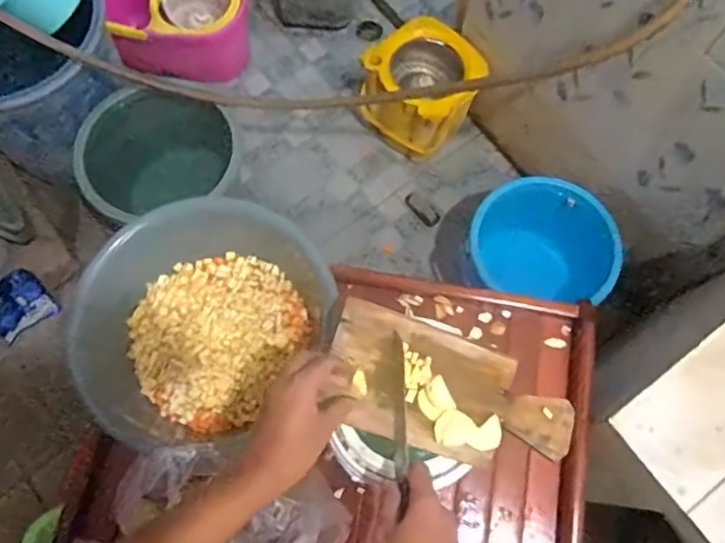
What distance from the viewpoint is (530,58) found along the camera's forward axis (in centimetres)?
119.9

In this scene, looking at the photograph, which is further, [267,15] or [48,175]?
[267,15]

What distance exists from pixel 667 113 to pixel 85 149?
45.47 inches

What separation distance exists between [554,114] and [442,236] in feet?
1.30

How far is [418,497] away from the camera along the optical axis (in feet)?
1.65

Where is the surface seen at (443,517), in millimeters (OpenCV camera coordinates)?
(67, 201, 486)

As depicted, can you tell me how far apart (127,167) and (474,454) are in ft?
3.48

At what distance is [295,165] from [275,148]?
3.29 inches

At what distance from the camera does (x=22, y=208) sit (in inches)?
52.77

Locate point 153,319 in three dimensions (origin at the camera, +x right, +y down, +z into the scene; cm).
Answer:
(-27.1, 6.3, 76.7)

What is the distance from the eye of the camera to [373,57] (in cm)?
139.9

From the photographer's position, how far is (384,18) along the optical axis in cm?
179.8

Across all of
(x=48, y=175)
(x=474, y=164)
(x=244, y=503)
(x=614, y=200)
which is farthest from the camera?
(x=474, y=164)

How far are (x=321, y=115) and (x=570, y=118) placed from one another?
68.3cm

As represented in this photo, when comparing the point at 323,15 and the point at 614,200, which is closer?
the point at 614,200

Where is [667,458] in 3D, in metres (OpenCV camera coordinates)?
(0.362, 0.222, 0.704)

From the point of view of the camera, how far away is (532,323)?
2.764 feet

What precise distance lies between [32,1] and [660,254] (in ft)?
4.56

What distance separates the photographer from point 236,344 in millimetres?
752

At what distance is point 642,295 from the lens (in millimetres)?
1166

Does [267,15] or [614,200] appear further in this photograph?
[267,15]

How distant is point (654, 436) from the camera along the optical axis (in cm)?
70.8

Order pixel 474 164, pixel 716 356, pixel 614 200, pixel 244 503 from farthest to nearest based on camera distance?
pixel 474 164, pixel 614 200, pixel 716 356, pixel 244 503
